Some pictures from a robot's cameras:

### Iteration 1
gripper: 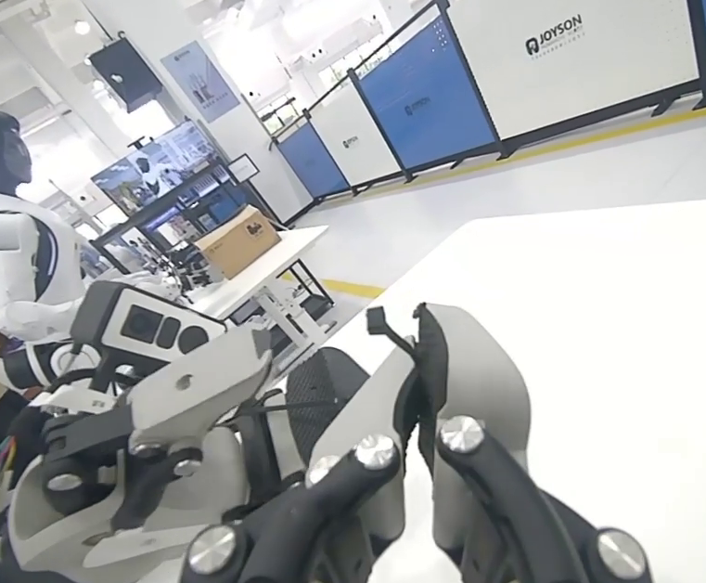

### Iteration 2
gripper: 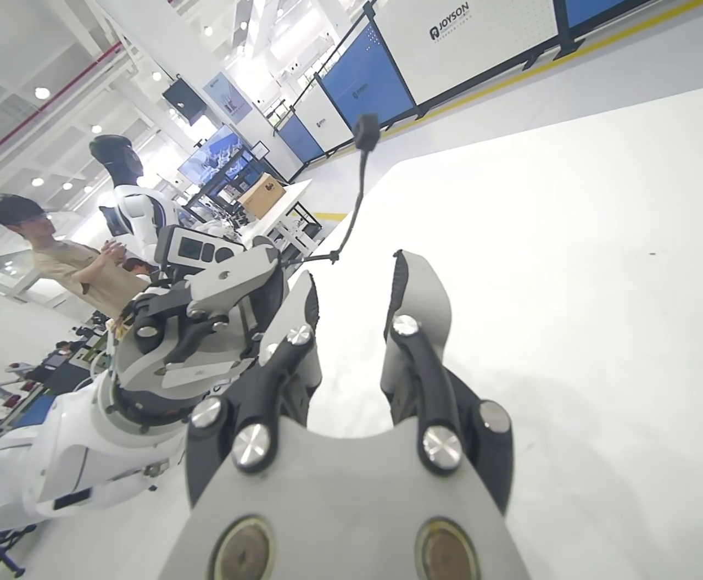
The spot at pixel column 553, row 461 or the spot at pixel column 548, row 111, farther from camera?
the spot at pixel column 548, row 111

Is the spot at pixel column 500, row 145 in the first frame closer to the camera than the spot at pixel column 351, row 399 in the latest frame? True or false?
false

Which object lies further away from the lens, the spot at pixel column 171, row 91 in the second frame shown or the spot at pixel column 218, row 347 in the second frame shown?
the spot at pixel column 171, row 91 in the second frame shown

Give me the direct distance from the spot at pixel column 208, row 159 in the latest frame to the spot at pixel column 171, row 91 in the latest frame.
about 1.29 m

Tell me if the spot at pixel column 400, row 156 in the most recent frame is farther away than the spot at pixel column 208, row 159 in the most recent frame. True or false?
false

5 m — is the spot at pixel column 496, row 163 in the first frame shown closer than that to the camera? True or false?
true

